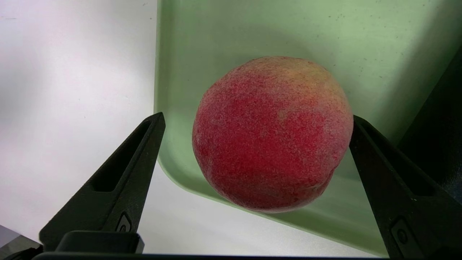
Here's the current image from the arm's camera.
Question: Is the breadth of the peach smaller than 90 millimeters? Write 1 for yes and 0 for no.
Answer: 1

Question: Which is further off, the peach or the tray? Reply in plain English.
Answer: It's the tray.

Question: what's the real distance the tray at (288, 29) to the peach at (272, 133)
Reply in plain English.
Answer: My estimate is 77 millimeters.

